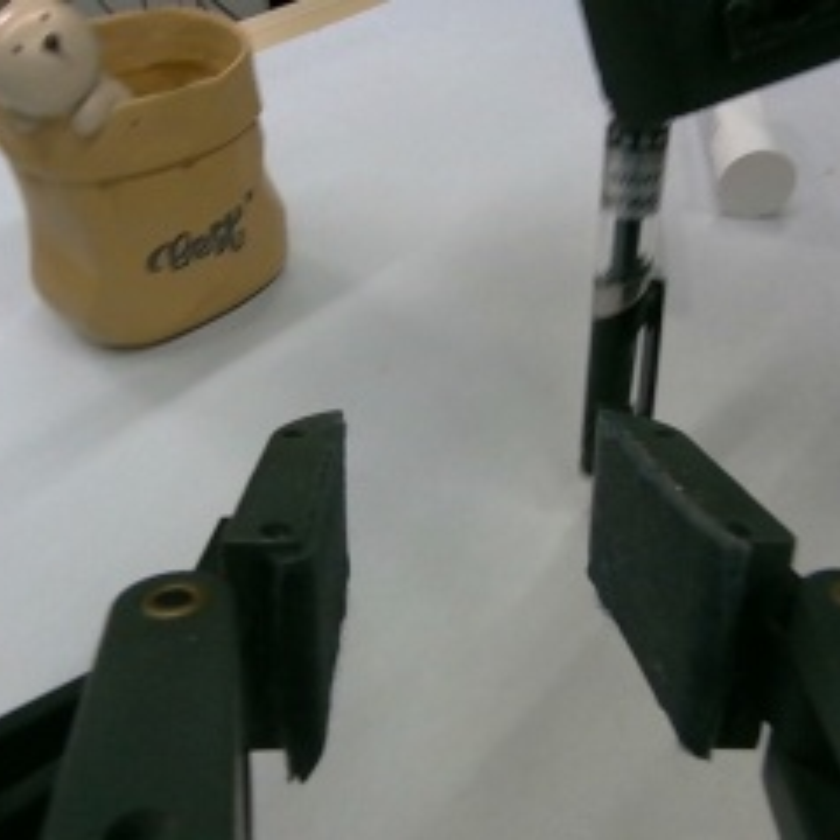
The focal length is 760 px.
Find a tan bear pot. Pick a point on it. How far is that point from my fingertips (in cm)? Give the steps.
Where the fingertips would meet: at (473, 471), depth ≈ 11.4 cm
Tan bear pot: at (145, 166), depth ≈ 20.5 cm
Forward = object depth - fingertip depth = 20.5 - 11.4 = 9.1 cm
Right of the fingertips ≈ -8.1 cm
Down from the fingertips ≈ -7.6 cm
Total distance = sqrt(forward^2 + right^2 + down^2) = sqrt(9.1^2 + (-8.1)^2 + (-7.6)^2) = 14.4 cm
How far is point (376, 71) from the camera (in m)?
0.386
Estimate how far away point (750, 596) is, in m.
0.069
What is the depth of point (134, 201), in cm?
21.0
